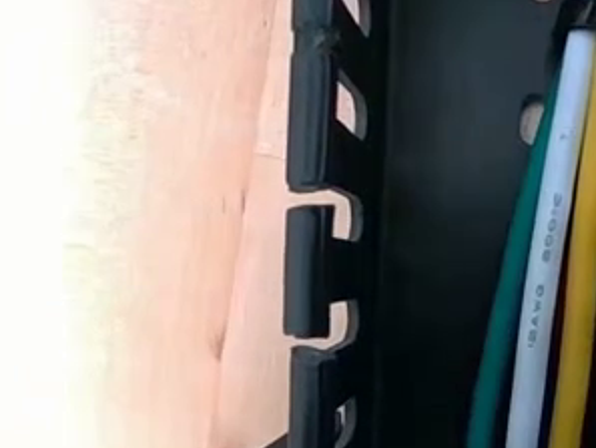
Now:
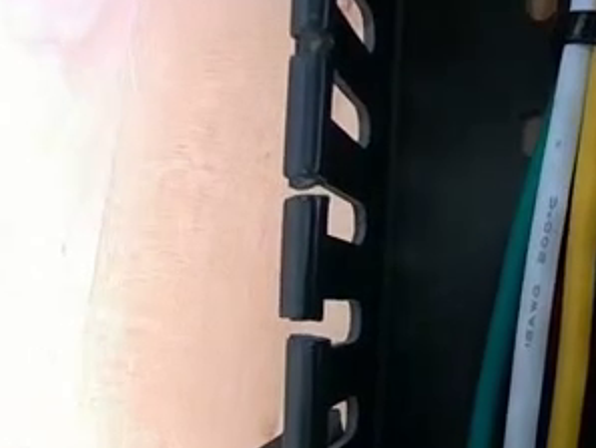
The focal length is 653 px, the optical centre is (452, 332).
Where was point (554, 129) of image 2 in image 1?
moved
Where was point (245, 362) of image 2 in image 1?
[166, 259]
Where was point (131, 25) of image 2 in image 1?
out of view
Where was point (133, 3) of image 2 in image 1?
out of view
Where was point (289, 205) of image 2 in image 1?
moved
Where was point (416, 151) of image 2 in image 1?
moved
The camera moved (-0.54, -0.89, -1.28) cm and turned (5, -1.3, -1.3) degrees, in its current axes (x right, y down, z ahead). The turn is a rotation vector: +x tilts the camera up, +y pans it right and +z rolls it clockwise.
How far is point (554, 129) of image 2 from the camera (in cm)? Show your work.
Same point in image 1: it moved, so can't triangulate
Estimated depth ≈ 9.2 cm
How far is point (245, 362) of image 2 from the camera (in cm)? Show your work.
Same point in image 1: (166, 259)
Lens distortion: small
Corrected for the turn = (166, 259) rotated by (-5, 1.3, 1.3) degrees = (186, 311)
Disparity in x = 186 - 245 = -59 px
Pixels from centre = 186 - 452 = -266 px
Depth = (focal length × move right - pixels from centre × move ahead) / disparity = (653 × (-0.54) - (-266) × (-1.28)) / (-59) = (-352.62 - 340.48) / (-59) = -693.1 / (-59) = 11.7 cm
